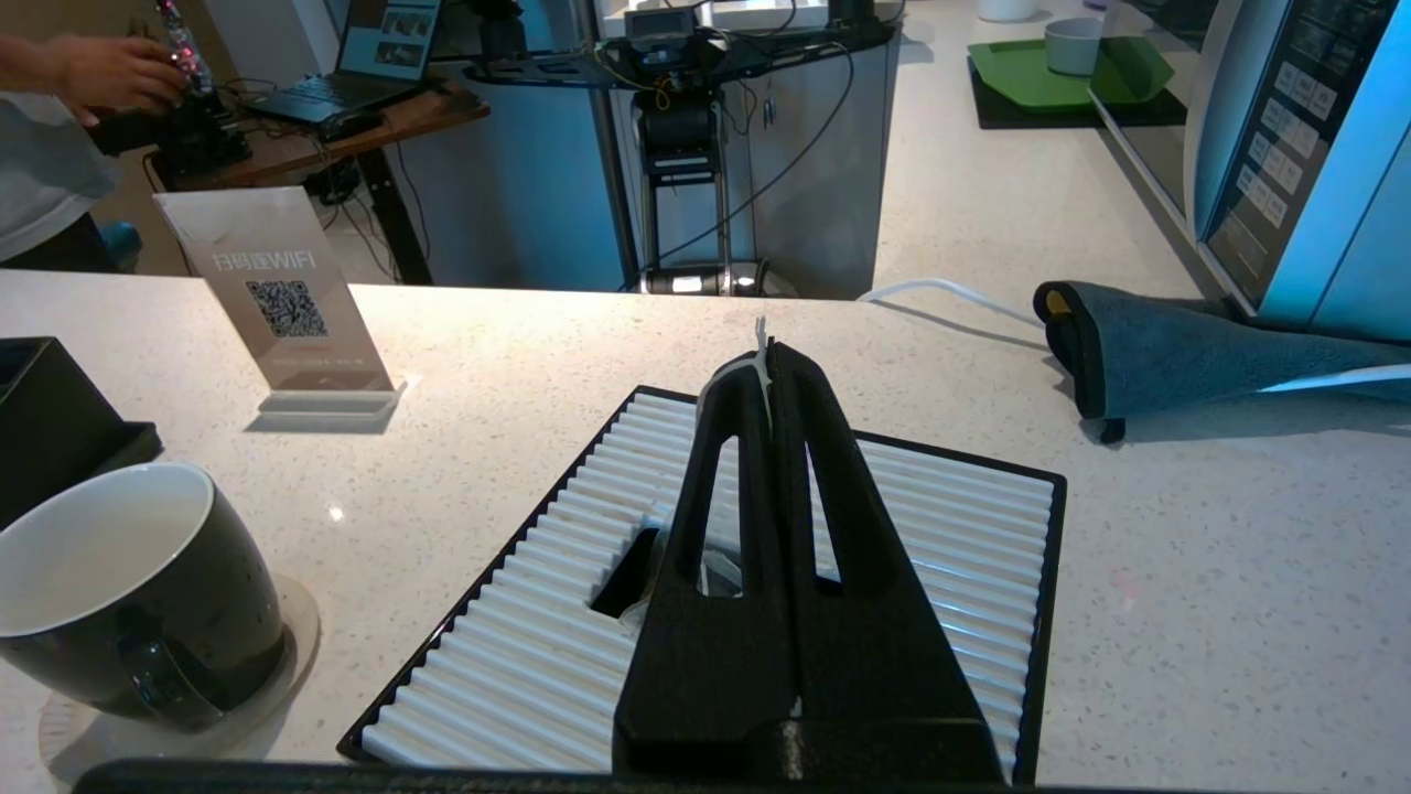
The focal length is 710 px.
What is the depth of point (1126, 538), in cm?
35.4
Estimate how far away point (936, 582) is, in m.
0.169
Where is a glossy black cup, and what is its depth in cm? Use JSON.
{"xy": [139, 602], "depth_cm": 26.7}
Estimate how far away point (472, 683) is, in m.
0.160
